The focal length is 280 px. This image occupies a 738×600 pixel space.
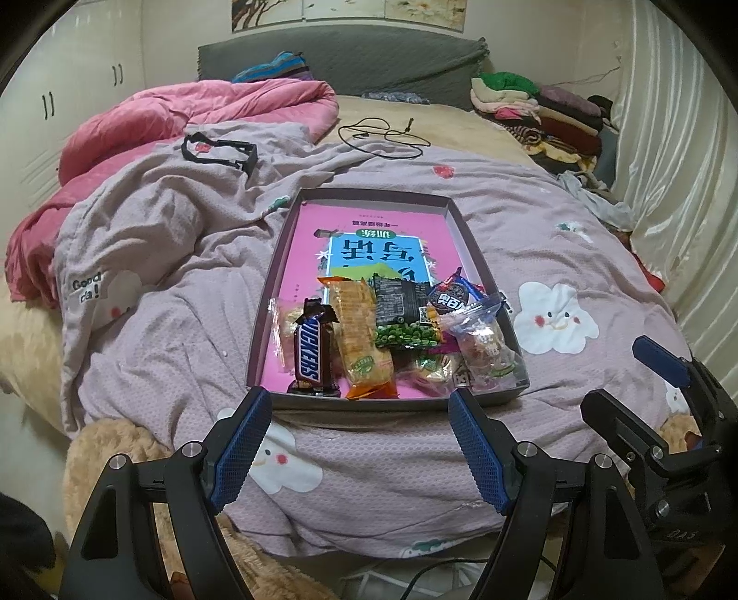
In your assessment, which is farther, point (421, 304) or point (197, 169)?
point (197, 169)

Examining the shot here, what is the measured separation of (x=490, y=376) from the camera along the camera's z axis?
20.1 cm

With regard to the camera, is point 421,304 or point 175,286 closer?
point 421,304

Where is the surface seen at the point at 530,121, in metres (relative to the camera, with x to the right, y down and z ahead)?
(1.000, -1.161, 1.178)

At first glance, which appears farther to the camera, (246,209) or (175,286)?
(246,209)

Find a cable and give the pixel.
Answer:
[383,136]

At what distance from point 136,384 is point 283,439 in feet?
0.514

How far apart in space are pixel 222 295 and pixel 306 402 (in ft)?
0.543

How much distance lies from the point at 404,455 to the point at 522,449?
0.143m

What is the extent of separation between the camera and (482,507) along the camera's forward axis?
19.4 cm

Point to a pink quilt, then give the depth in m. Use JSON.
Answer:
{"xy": [194, 111], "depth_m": 0.573}

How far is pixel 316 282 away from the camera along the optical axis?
295 millimetres

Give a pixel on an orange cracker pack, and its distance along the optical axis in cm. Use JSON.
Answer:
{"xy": [362, 339], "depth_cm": 20.7}

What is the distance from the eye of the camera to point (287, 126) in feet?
1.839

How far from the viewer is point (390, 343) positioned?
0.696 ft

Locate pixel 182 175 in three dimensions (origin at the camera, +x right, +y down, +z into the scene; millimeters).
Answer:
(-256, -199, 309)

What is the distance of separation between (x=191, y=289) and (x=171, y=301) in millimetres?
27

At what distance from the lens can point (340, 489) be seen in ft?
0.643

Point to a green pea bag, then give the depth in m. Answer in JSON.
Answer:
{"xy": [403, 318], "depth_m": 0.207}

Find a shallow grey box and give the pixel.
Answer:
(465, 222)

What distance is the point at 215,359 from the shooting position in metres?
0.233

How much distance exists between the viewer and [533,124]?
1.187 metres
